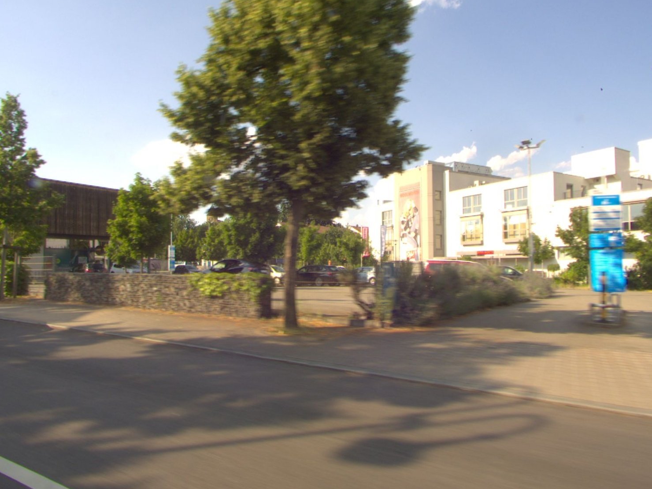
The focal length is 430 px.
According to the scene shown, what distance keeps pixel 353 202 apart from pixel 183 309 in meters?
4.72

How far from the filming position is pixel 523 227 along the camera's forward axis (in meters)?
54.9

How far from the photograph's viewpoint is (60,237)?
4824cm

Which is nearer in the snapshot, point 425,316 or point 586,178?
point 425,316

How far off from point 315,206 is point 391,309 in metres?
2.78

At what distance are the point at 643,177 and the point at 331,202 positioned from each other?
220 feet

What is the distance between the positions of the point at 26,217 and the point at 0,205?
1233 mm

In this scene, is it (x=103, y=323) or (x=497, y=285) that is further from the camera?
(x=497, y=285)

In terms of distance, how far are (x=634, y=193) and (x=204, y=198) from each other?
48.8 m

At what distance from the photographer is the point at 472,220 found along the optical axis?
60.5m

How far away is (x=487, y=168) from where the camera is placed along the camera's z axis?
73.5 meters

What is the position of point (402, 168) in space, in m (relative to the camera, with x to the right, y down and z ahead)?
(1.62, -1.56, 9.30)

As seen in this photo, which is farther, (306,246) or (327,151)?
(306,246)

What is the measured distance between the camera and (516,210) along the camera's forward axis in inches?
2149

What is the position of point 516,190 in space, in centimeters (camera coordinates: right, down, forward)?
(2370, -650, 5534)

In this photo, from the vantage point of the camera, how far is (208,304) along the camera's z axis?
9819mm

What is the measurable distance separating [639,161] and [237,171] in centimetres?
6939

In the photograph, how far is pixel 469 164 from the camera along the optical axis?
2802 inches

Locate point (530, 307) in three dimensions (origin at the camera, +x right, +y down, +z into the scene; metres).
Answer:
(7.16, 2.13, 15.57)

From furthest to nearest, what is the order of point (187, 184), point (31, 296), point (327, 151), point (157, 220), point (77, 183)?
point (77, 183) → point (157, 220) → point (31, 296) → point (187, 184) → point (327, 151)

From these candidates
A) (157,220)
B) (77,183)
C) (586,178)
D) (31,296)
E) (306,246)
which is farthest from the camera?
(586,178)

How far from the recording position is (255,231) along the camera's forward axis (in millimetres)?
27991

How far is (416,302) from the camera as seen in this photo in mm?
9123
